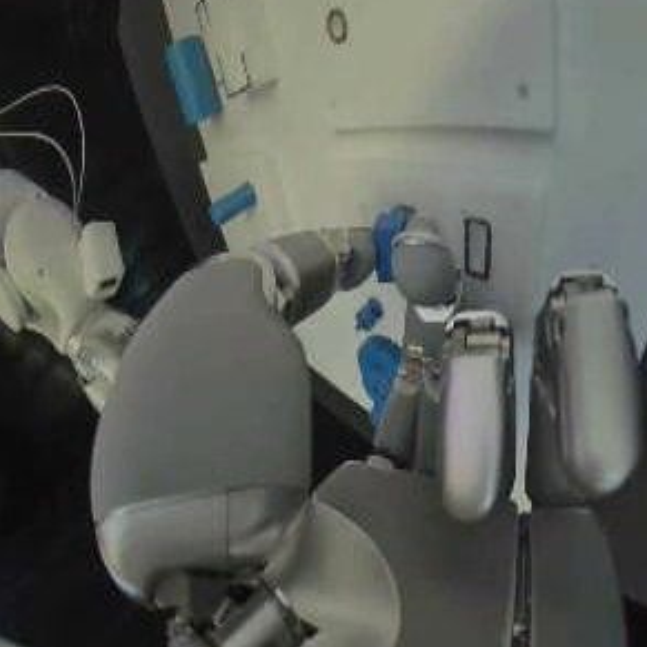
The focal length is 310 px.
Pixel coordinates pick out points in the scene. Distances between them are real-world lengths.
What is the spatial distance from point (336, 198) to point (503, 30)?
0.119 meters

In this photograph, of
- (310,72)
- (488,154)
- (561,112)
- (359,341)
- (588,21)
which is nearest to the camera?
(588,21)

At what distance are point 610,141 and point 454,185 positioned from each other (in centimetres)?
6.2

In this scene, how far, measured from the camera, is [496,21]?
2.48 inches

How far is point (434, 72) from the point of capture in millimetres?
88

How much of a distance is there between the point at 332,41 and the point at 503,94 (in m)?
0.081

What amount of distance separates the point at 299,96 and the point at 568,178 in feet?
0.469

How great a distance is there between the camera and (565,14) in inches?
1.95

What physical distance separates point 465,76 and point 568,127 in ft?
0.124

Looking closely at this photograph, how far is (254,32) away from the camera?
0.466 ft

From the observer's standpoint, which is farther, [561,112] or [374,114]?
[374,114]

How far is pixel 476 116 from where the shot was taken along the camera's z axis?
3.34 inches

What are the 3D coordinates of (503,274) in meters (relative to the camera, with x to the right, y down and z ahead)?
(0.075, -0.016, 0.110)

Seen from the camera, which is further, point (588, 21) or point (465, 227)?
point (465, 227)

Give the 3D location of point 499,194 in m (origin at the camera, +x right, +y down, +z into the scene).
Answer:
(0.066, -0.039, 0.096)

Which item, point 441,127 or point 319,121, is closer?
point 441,127

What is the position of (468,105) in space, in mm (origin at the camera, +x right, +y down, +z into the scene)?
(50, -61, 85)

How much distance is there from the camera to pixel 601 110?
0.056 metres

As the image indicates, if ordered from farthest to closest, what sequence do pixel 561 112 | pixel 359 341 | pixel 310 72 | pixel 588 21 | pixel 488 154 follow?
pixel 359 341, pixel 310 72, pixel 488 154, pixel 561 112, pixel 588 21

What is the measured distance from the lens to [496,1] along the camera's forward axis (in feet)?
0.195

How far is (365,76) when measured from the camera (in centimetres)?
11.1

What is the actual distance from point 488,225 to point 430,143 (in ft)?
0.121

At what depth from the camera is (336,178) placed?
16.4 cm
